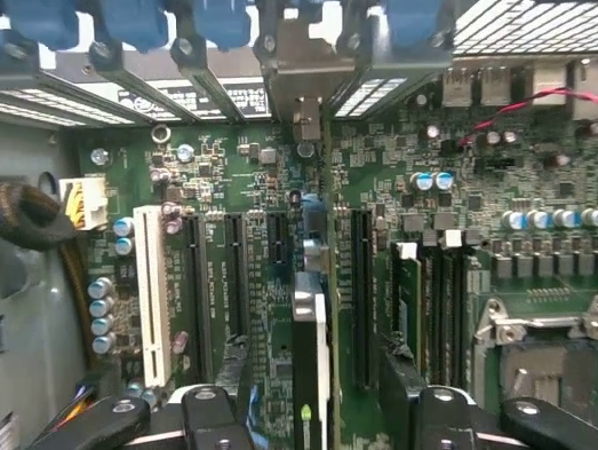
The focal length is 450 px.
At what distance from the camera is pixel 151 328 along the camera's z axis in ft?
0.704

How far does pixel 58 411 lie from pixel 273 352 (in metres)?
0.102

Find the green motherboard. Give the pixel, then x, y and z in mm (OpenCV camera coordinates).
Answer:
(468,202), at (84, -11, 223)

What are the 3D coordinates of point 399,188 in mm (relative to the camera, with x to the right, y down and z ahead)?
(49, -18, 221)

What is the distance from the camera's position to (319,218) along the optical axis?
0.531 ft

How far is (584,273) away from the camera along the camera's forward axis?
0.221 m

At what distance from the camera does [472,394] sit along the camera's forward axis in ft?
0.758

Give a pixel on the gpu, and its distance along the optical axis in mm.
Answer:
(309,371), 157 mm

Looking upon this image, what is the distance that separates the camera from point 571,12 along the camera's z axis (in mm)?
134

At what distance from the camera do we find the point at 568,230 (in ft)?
0.740

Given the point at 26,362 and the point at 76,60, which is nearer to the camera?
the point at 76,60

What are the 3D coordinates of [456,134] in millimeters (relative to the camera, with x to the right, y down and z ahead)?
(77, -44, 219)

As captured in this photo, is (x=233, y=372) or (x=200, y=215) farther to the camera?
(x=200, y=215)

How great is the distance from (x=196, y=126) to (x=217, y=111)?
0.022 metres

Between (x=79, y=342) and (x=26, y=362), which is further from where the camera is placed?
(x=79, y=342)

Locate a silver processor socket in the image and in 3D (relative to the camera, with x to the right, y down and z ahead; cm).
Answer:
(552, 355), at (13.0, 6.7, 23.0)

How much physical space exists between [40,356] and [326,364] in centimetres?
12.6

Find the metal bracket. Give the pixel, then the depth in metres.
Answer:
(300, 75), 0.112 metres

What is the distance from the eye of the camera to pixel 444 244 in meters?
0.210

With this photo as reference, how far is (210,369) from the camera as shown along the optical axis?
0.227 m

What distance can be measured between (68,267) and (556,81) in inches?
9.24
